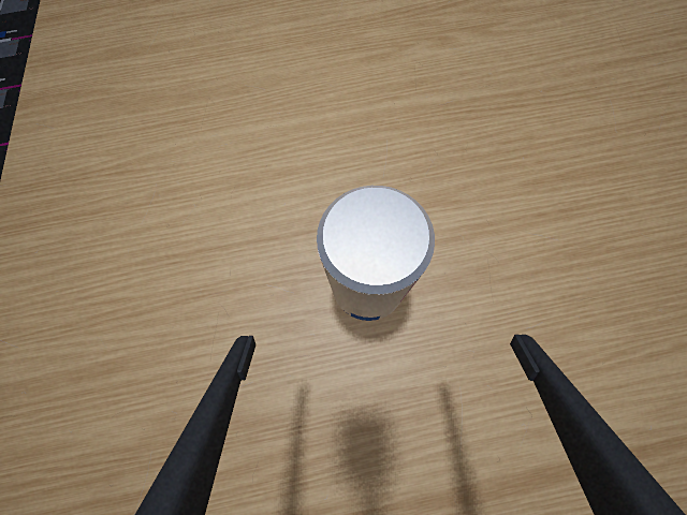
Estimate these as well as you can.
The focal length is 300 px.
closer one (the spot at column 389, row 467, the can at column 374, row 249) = can at column 374, row 249
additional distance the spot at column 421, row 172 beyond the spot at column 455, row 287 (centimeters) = 4.1
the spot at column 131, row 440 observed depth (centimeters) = 24.5
